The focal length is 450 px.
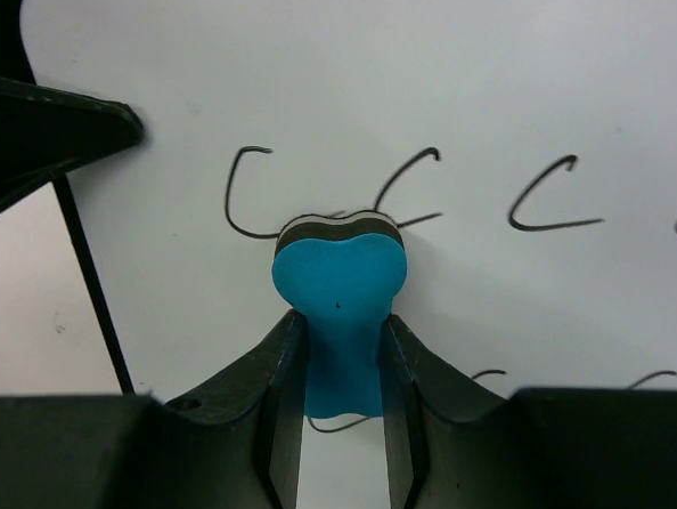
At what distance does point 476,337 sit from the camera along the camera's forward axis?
16.8 centimetres

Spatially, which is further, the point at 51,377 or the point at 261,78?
the point at 51,377

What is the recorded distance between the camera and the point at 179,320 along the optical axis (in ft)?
0.569

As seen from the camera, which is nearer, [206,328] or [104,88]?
[104,88]

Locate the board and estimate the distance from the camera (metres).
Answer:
(531, 90), 0.128 metres

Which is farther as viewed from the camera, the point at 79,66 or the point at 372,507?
the point at 372,507

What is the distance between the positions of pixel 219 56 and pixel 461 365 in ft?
0.448

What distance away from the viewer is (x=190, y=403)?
0.075 m

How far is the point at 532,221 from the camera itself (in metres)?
0.146

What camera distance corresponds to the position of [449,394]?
7.8cm

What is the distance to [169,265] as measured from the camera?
162 mm

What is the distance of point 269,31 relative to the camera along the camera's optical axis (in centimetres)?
12.3

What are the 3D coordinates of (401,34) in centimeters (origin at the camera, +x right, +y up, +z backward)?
(1.8, 6.1, -12.4)

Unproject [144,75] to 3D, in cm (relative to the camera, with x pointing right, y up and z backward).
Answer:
(-5.7, 5.2, -13.1)

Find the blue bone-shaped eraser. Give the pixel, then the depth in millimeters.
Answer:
(339, 282), 132 millimeters

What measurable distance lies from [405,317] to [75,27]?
138mm

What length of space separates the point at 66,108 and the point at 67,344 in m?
0.283

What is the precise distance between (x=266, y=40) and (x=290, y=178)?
0.130 feet

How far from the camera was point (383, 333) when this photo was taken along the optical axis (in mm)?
127
